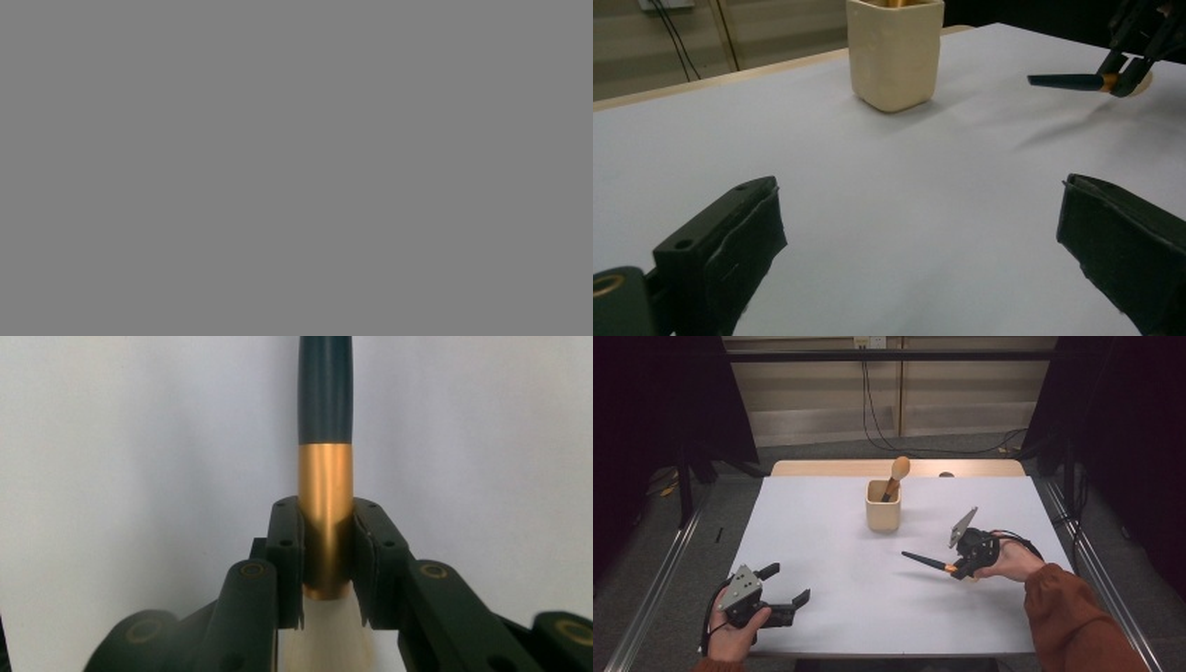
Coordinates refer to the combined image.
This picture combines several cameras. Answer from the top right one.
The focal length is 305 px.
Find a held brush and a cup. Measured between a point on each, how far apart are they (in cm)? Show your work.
Held brush: at (1069, 82), depth ≈ 29.4 cm
Cup: at (894, 53), depth ≈ 29.3 cm
Offset in the image plane ≈ 17.2 cm
Depth offset = 29.4 - 29.3 = 0.1 cm
Straight-line distance = sqrt(offset in the image plane^2 + depth offset^2) = sqrt(17.2^2 + 0.1^2) = 17.2 cm
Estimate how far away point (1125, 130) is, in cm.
32.2
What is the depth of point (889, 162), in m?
0.27
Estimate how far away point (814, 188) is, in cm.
24.4
